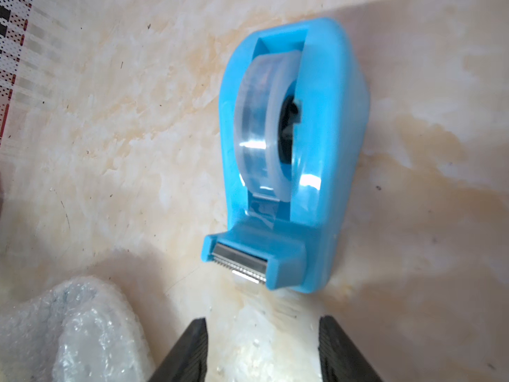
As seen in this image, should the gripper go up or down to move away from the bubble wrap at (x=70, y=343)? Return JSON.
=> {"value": "up"}
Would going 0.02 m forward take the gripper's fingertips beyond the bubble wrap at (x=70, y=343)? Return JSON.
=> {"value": false}
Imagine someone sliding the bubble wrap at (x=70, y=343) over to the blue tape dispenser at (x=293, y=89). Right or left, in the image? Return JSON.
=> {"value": "right"}
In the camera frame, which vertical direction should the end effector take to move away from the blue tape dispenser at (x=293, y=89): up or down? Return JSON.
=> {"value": "down"}
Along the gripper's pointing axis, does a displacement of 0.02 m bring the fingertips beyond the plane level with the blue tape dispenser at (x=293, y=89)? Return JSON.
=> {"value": false}
